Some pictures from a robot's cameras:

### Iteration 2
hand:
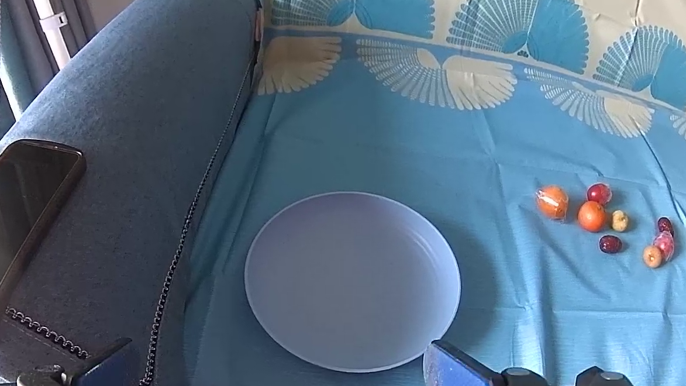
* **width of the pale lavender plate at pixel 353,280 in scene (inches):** 8
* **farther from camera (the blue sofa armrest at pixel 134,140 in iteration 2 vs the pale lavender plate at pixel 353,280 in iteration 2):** pale lavender plate

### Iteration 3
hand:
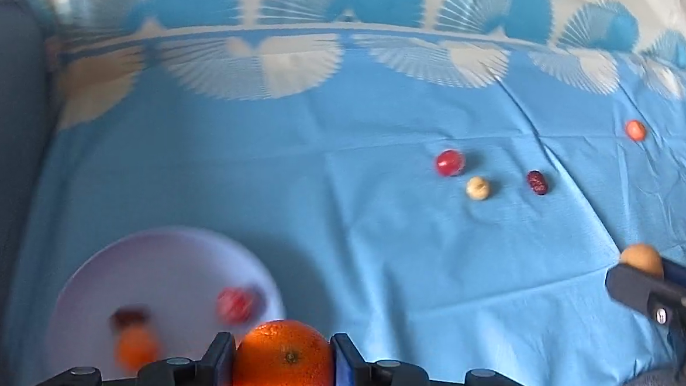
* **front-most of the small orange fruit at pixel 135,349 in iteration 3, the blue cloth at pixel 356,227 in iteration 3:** small orange fruit
